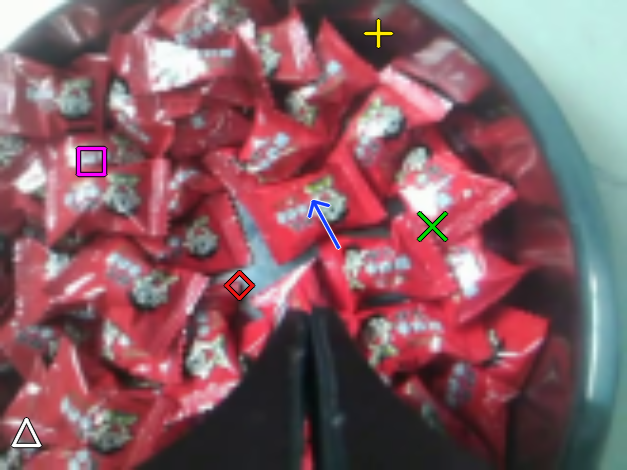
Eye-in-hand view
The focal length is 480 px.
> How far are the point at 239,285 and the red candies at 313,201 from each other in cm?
Around 4.4 cm, point to point.
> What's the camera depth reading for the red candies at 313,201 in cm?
The depth is 15.8 cm.
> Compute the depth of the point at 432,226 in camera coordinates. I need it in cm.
About 14.7 cm.
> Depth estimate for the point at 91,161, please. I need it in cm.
Close to 17.2 cm.
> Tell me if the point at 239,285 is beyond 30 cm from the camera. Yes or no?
no
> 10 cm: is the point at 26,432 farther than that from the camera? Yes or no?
yes
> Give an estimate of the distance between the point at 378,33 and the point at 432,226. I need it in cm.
About 6.8 cm apart.
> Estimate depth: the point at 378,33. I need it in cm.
About 16.3 cm from the camera.
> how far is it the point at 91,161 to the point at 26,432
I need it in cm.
I'd say 9.5 cm.
